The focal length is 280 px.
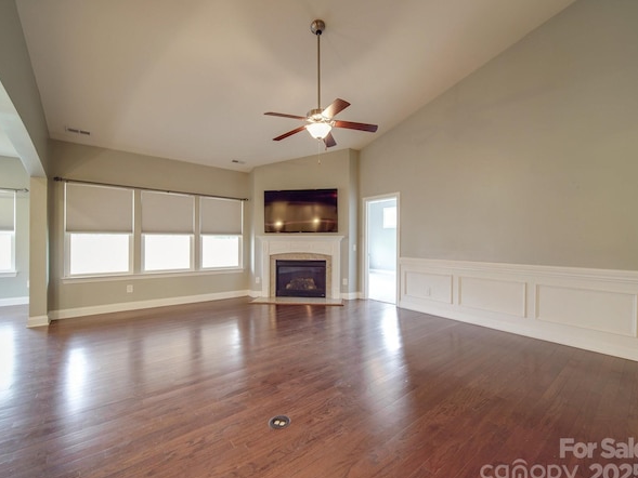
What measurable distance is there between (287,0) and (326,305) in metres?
4.58

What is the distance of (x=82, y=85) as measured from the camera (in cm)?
347

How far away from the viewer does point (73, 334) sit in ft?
12.6

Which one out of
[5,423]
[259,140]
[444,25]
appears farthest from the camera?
[259,140]

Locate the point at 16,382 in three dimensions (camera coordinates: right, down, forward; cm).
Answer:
(-277, 132, 258)

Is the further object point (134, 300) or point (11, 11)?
point (134, 300)

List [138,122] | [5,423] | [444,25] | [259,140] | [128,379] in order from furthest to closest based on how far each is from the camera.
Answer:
[259,140], [138,122], [444,25], [128,379], [5,423]

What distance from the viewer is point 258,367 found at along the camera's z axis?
2.82 metres

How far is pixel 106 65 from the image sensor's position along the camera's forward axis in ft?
10.6

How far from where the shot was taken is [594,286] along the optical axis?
316 centimetres

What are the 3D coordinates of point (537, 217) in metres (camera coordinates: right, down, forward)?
(2.90, -0.27, 3.59)

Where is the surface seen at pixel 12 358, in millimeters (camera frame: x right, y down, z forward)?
(-3355, 1319, 3094)

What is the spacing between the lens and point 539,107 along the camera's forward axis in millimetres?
3574

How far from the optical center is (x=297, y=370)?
9.00 ft

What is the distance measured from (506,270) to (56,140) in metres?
7.29

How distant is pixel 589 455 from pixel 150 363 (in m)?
3.67

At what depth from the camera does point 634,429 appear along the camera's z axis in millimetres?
1830

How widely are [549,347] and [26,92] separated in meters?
6.30

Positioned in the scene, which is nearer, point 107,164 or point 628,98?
point 628,98

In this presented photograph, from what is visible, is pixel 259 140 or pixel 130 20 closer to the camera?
pixel 130 20

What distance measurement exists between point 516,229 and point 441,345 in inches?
76.9

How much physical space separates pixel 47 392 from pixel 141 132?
3.81 meters

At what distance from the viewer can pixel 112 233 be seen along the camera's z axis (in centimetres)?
511
